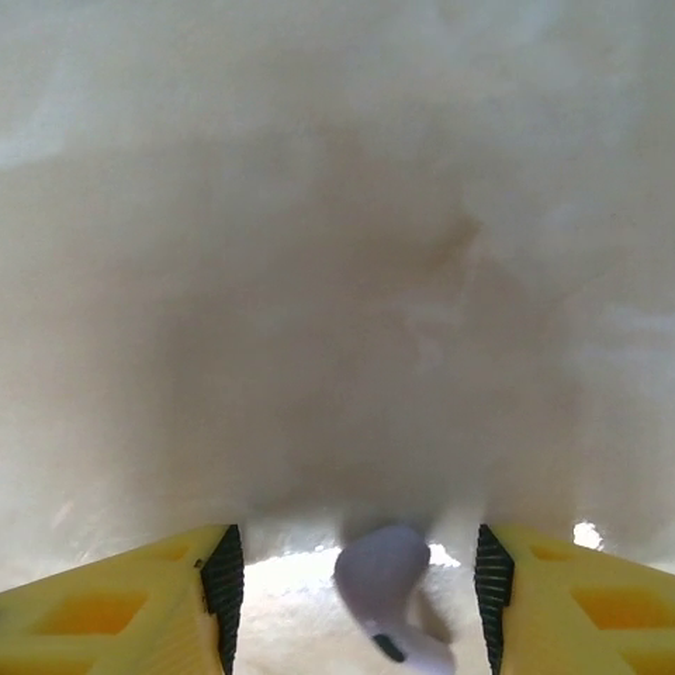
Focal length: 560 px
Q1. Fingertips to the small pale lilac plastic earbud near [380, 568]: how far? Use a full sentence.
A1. From the fingertips, the distance to the small pale lilac plastic earbud near [380, 568] comes to 0.4 cm.

